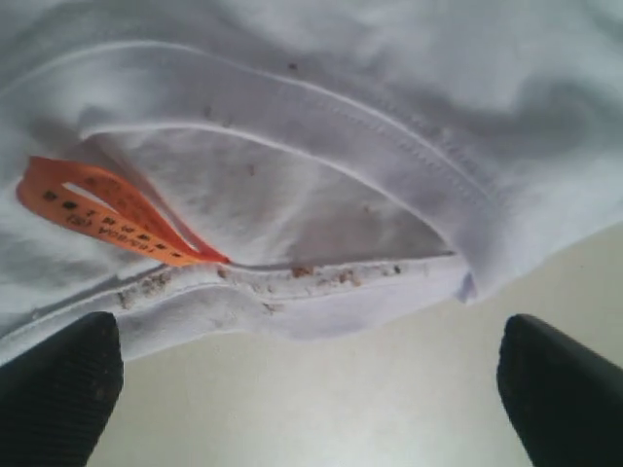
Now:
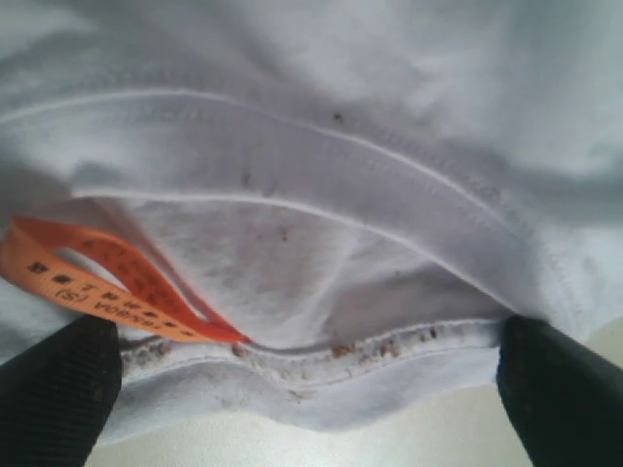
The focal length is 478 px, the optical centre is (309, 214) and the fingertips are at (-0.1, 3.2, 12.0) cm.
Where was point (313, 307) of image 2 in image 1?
[276, 231]
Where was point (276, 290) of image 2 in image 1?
[244, 215]
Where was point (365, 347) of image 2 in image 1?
[324, 273]
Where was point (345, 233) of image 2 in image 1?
[304, 170]
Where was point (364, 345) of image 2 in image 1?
[323, 271]
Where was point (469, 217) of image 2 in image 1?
[413, 153]
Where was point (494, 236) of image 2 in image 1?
[437, 172]
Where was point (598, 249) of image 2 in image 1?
[534, 182]
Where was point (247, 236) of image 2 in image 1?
[221, 171]
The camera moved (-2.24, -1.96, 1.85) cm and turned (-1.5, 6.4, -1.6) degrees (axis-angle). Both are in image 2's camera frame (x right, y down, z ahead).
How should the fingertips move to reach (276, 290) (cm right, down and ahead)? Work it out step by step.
Match in image 1: (244, 215)
Lens distortion: small
With the camera's turn undone = (244, 215) rotated by (1.5, -6.4, 1.6) degrees = (189, 200)
Parallax in y = 200 - 290 = -90 px
Pixels from centre = 200 - 214 = -14 px
Depth = (focal length × move down - pixels from centre × move ahead) / parallax = (478 × (-1.96) - (-14) × 1.85) / (-90) = (-936.88 - (-25.9)) / (-90) = -910.98 / (-90) = 10.1 cm
Right of the camera = (x - centre x) × depth / focal length = (276 - 309) × 10.1 / 478 = -0.7 cm
Down from the camera = (y - centre y) × depth / focal length = (290 - 214) × 10.1 / 478 = 1.6 cm
Offset = (right, down, depth) - fingertips = (-0.7, 1.6, 10.1) - (-0.1, 3.2, 12.0) = (-0.6, -1.6, -1.9) cm
Would closing now pinch that exact spot? no
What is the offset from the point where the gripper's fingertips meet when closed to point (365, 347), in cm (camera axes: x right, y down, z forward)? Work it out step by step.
Match in image 1: (324, 273)
Lens distortion: small
With the camera's turn undone = (324, 273) rotated by (1.5, -6.4, 1.6) degrees = (269, 260)
Parallax in x = 269 - 365 = -96 px
Pixels from centre = 269 - 309 = -40 px
Depth = (focal length × move right - pixels from centre × move ahead) / parallax = (478 × (-2.24) - (-40) × 1.85) / (-96) = (-1070.72 - (-74)) / (-96) = -996.72 / (-96) = 10.4 cm
Right of the camera = (x - centre x) × depth / focal length = (365 - 309) × 10.4 / 478 = 1.2 cm
Down from the camera = (y - centre y) × depth / focal length = (347 - 214) × 10.4 / 478 = 2.9 cm
Offset = (right, down, depth) - fingertips = (1.2, 2.9, 10.4) - (-0.1, 3.2, 12.0) = (1.3, -0.3, -1.6) cm
Would closing now pinch that exact spot? yes
